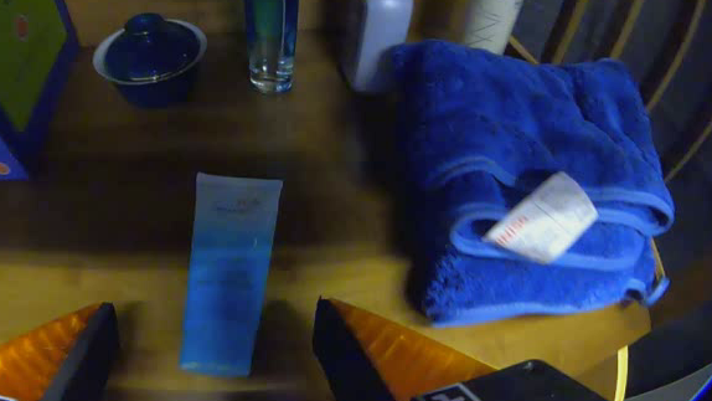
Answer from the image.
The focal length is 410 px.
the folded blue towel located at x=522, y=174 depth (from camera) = 6 in
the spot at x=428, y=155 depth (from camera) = 6 in
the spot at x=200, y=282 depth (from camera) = 7 in
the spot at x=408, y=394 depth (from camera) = 4 in
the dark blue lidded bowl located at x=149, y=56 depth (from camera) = 8 in
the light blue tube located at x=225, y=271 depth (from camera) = 7 in
